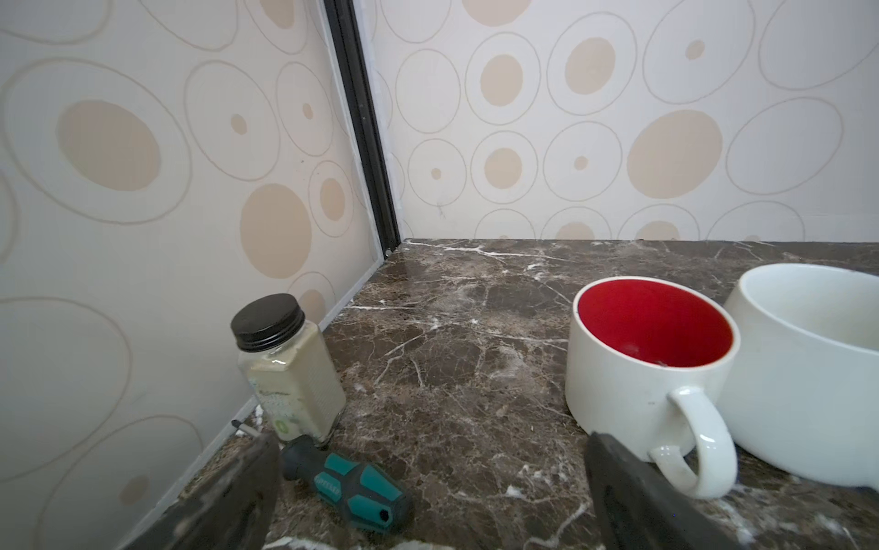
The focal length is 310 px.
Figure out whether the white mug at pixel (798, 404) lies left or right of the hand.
right
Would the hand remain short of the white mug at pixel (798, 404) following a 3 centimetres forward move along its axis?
yes
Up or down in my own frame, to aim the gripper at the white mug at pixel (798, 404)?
down
